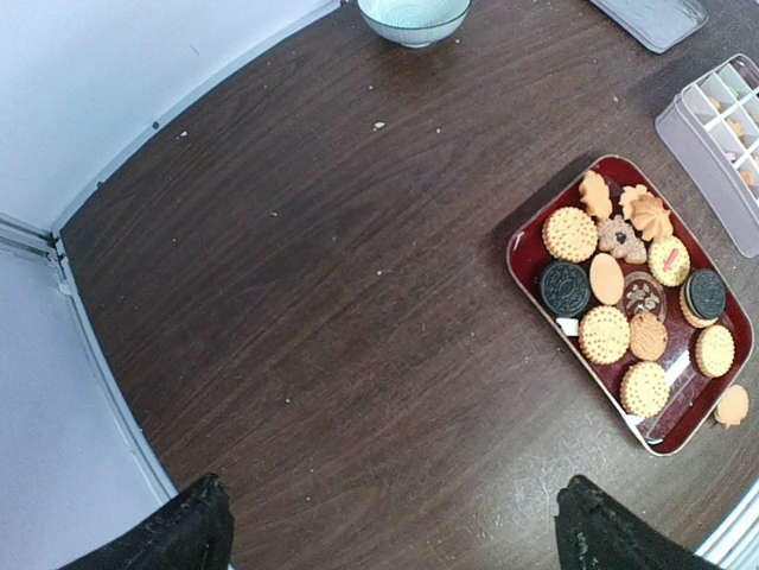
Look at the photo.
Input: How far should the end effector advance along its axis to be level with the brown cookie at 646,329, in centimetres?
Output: 19.5 centimetres
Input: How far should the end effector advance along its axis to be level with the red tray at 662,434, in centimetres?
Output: 14.8 centimetres
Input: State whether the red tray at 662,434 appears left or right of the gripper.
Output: right
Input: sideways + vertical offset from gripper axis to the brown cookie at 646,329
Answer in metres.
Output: right: 0.217 metres, then down: 0.059 metres
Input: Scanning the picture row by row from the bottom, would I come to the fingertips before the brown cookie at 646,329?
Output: yes
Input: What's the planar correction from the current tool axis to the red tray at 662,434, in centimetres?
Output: right: 23.9 centimetres, then down: 14.1 centimetres
